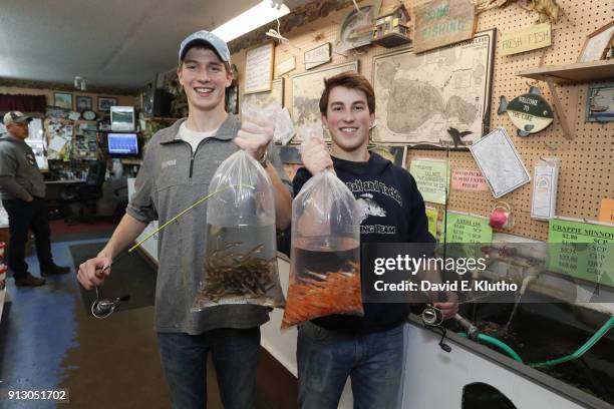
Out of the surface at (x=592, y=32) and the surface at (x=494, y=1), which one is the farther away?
surface at (x=494, y=1)
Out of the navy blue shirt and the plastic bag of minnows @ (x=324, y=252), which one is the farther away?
navy blue shirt
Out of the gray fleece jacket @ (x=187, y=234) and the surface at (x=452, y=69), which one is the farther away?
surface at (x=452, y=69)
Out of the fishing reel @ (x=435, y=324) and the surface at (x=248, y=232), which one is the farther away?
fishing reel @ (x=435, y=324)
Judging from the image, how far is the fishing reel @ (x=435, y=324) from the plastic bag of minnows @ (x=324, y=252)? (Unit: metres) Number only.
0.49
